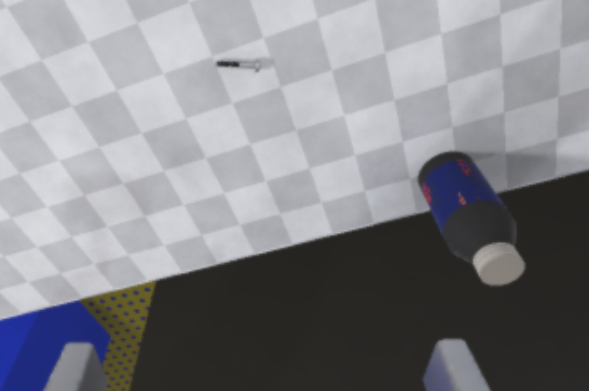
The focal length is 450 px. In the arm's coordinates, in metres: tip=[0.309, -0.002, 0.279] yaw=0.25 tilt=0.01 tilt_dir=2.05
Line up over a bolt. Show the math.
Bolt: at (240, 64)
Going straight down, the gripper lands at: (261, 34)
Error right in the image ≈ -0.016 m
Error up in the image ≈ -0.020 m
Image right, in the arm's axes = (cos(yaw), sin(yaw)) = (cos(0.25), sin(0.25)) = (0.969, 0.247)
Image up, in the arm's axes = (-sin(yaw), cos(yaw)) = (-0.247, 0.969)
Move = error right · image right + error up · image up = -0.016 · (0.969, 0.247) + (-0.020) · (-0.247, 0.969) = (-0.011, -0.023) m
New position = tip + move = (0.309, -0.002) + (-0.011, -0.023) = (0.298, -0.025) m
Distance to move = √((-0.011)² + (-0.023)²) = 0.025 m
Already lined up (within 0.02 m)? 0.025 ≥ 0.02, so no
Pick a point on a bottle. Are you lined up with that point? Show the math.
Bottle: at (472, 216)
Going straight down, the gripper lands at: (261, 34)
Error right in the image ≈ 0.153 m
Error up in the image ≈ -0.109 m
Image right, in the arm's axes = (cos(yaw), sin(yaw)) = (cos(0.25), sin(0.25)) = (0.969, 0.247)
Image up, in the arm's axes = (-sin(yaw), cos(yaw)) = (-0.247, 0.969)
Move = error right · image right + error up · image up = 0.153 · (0.969, 0.247) + (-0.109) · (-0.247, 0.969) = (0.175, -0.068) m
New position = tip + move = (0.309, -0.002) + (0.175, -0.068) = (0.484, -0.070) m
Distance to move = √(0.175² + (-0.068)²) = 0.188 m
Lined up (within 0.02 m)? 0.188 ≥ 0.02, so no
